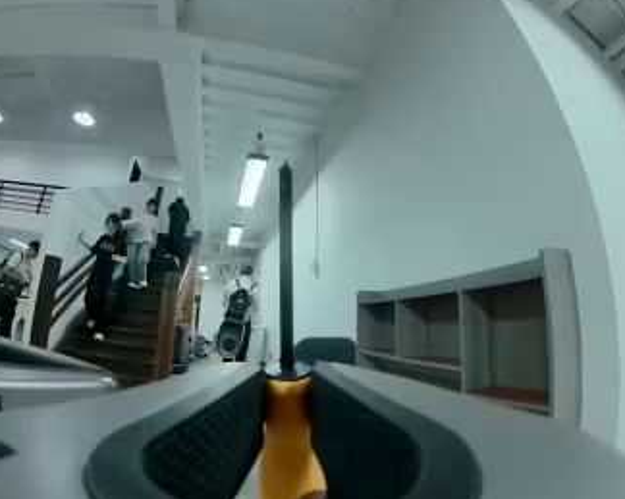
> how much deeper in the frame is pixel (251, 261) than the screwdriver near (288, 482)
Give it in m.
Roughly 4.99 metres
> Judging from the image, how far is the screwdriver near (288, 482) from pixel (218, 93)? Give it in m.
Roughly 2.45 metres
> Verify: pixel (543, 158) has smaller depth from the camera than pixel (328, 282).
Yes
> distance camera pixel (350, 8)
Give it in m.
Roughly 1.35 metres
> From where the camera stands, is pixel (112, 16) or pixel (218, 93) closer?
Pixel (112, 16)
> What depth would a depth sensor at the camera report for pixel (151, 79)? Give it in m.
Roughly 3.07 metres
